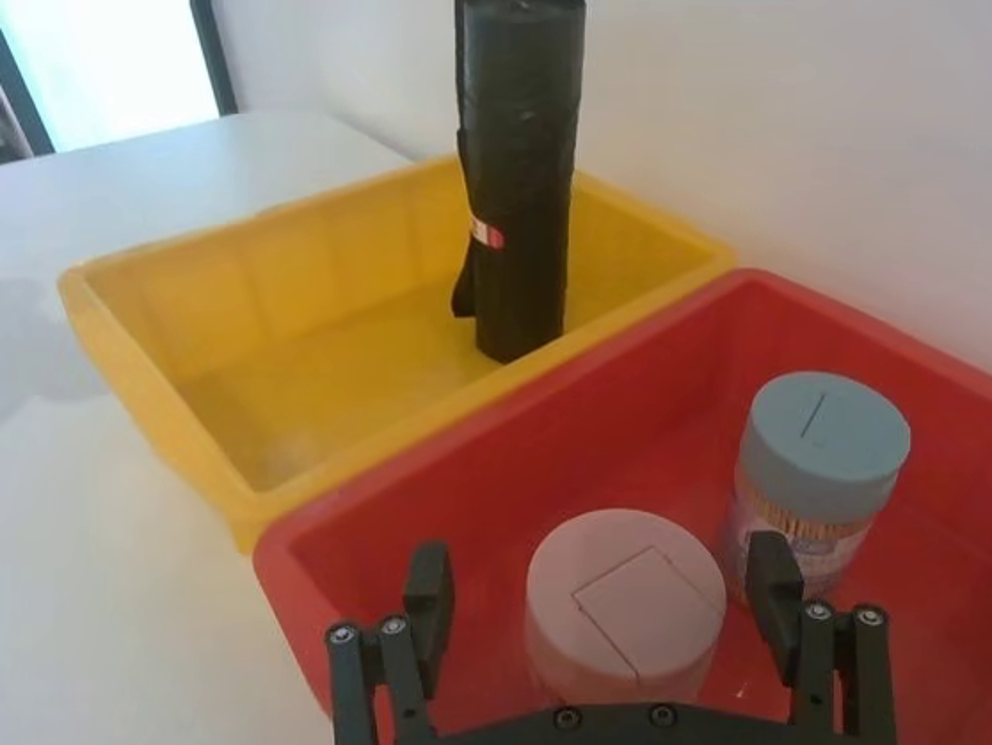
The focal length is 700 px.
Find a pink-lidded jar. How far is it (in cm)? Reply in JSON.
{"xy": [624, 601], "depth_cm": 16.0}
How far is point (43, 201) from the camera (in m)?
0.46
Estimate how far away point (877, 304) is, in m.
0.33
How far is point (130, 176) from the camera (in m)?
0.49
